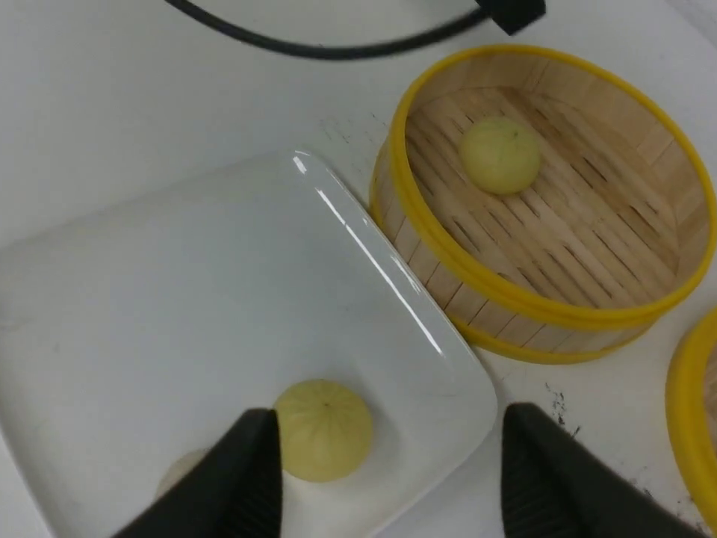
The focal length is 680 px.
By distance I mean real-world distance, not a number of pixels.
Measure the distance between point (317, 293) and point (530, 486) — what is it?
0.32 m

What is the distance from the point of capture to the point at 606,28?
635mm

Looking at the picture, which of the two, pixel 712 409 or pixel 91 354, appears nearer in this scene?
pixel 91 354

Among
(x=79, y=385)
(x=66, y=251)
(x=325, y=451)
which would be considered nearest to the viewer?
(x=325, y=451)

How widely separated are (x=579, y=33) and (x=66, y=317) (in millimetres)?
499

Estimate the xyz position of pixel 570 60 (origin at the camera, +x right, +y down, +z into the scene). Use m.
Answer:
(0.154, -0.152, 0.496)

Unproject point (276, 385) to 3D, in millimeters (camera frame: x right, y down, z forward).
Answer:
(-46, 66, 384)

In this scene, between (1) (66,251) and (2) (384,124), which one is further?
(2) (384,124)

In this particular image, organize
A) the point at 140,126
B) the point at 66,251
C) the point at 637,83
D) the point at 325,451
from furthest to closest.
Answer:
the point at 637,83, the point at 140,126, the point at 66,251, the point at 325,451

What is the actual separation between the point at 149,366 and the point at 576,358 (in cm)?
25.9

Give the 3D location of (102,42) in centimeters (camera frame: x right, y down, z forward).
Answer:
(-18.4, -16.3, 49.5)

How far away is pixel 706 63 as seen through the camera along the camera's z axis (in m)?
0.64

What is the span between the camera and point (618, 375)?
441mm

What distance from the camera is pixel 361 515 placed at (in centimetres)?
35.6

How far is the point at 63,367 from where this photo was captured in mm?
365

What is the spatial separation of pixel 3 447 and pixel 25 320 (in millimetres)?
70

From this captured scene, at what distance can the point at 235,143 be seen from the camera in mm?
472

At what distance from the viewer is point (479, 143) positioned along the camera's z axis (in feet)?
1.46

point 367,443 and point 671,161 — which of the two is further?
point 671,161

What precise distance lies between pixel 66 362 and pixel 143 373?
40mm

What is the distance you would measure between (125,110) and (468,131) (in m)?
0.23

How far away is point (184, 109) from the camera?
18.83 inches

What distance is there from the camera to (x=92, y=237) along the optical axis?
0.41m
